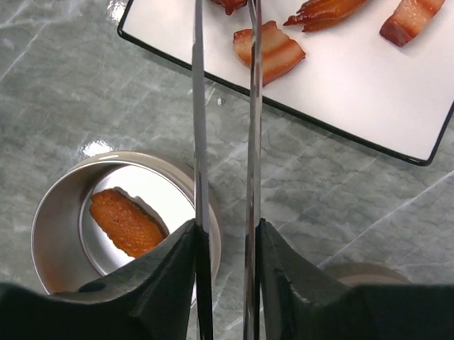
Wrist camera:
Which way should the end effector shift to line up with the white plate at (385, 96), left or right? right
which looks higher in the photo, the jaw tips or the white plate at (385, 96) the white plate at (385, 96)
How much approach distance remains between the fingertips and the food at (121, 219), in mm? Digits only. 43
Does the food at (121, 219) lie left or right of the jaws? left
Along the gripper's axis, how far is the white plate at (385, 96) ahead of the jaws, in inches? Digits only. 3.8
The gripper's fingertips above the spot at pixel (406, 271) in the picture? yes
